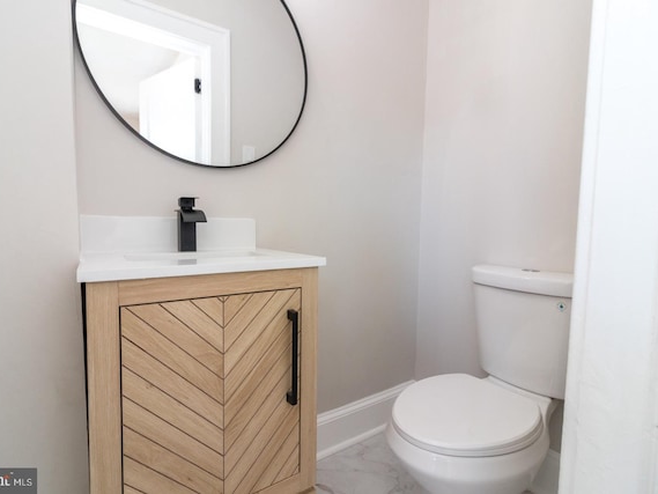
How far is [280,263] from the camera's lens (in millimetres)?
974

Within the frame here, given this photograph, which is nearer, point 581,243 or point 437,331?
point 581,243

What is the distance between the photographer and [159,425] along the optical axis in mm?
833

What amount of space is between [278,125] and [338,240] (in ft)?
1.76

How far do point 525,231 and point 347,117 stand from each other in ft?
2.87

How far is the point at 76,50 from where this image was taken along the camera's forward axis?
105 centimetres

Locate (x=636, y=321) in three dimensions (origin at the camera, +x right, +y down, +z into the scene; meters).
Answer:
(0.36, 0.09, 0.44)

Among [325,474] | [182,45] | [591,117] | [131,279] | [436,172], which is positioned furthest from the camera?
[436,172]

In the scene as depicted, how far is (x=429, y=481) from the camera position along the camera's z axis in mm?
969

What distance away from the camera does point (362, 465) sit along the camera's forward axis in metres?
1.55

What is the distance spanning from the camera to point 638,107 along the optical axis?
1.42ft

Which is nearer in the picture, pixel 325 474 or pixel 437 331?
pixel 325 474

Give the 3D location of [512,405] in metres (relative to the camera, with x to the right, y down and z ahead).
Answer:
(0.55, 0.48, 1.13)

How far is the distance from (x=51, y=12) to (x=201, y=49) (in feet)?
1.48

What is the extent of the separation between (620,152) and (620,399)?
11.8 inches

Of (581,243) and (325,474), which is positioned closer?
(581,243)

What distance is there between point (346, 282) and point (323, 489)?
80 cm

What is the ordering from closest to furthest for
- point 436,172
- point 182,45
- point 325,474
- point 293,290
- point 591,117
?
point 591,117 → point 293,290 → point 182,45 → point 325,474 → point 436,172

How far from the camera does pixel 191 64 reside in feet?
4.05

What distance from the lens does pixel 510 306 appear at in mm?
1337

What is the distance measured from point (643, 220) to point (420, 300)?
1.56 meters

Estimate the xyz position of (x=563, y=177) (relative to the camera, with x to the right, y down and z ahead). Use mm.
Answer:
(863, -255, 1386)

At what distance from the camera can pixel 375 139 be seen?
1.73 meters
